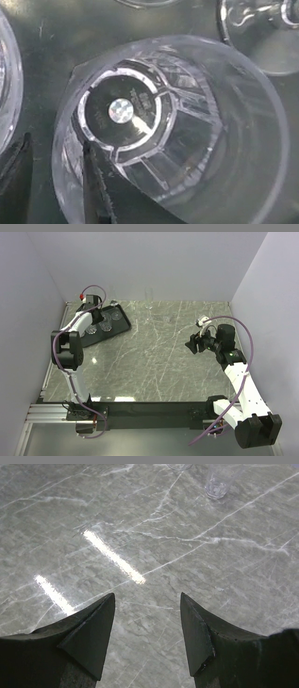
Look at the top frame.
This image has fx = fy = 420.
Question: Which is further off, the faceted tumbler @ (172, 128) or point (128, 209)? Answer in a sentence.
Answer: Ranking the faceted tumbler @ (172, 128) and point (128, 209) by depth, the farther comes out as the faceted tumbler @ (172, 128).

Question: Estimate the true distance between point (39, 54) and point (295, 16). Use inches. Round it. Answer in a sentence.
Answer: Between point (39, 54) and point (295, 16), the distance is 5 inches.

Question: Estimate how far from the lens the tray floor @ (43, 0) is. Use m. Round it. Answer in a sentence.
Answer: Looking through the camera, the tray floor @ (43, 0) is about 0.21 metres away.

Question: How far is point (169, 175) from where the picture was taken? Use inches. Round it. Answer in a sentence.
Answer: Relative to the camera, point (169, 175) sits at a depth of 9 inches.

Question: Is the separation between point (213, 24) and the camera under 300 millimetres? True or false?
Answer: true

